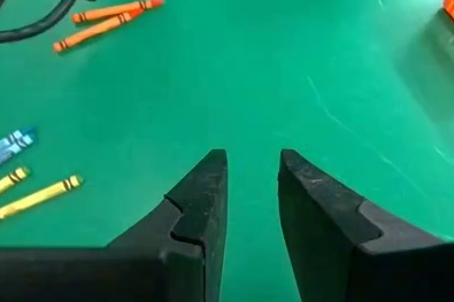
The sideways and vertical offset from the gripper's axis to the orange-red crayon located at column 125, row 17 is 10.7 centimeters left and 1.0 centimeters up.
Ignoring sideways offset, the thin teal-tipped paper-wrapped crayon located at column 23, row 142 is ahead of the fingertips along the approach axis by 19.0 centimeters.
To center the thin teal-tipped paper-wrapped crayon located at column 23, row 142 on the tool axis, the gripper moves 18.1 centimeters left and 8.4 centimeters down.
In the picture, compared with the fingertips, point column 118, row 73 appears higher.
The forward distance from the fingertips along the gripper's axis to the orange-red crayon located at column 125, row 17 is 27.9 centimeters.
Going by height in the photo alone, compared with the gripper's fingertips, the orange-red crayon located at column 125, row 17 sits higher.
